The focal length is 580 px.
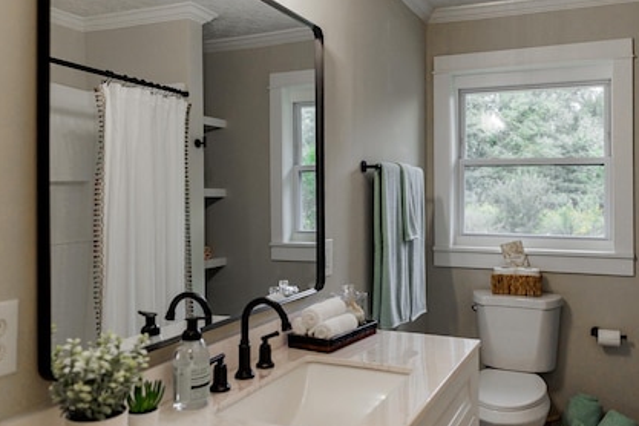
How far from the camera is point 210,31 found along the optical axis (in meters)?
1.56

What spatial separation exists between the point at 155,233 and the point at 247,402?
448 millimetres

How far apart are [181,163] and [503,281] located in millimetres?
2099

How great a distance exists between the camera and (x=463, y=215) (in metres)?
3.36

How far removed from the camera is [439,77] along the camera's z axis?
327cm

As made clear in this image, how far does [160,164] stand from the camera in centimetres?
139

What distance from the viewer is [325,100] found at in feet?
6.90

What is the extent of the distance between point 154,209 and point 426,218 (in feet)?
7.22

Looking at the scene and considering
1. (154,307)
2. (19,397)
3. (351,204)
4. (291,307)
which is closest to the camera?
(19,397)

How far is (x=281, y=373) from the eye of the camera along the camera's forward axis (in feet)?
5.05

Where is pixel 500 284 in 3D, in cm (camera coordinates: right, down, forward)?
(96, 38, 303)

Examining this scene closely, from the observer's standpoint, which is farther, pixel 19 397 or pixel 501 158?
pixel 501 158

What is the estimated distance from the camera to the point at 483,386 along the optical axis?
8.88 ft

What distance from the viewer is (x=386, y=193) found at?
2.44m

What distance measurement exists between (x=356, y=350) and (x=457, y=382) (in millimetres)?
311

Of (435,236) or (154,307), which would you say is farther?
(435,236)

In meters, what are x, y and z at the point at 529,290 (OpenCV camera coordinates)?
(1.10, 0.40, 2.96)

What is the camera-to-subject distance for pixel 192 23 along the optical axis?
149 cm

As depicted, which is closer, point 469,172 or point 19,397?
point 19,397

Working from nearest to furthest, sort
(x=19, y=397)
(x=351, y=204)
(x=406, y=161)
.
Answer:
1. (x=19, y=397)
2. (x=351, y=204)
3. (x=406, y=161)

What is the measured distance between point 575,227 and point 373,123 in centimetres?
139

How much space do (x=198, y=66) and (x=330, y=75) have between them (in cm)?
73

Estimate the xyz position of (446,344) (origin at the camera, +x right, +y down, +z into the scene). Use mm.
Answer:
(385, 395, 1733)
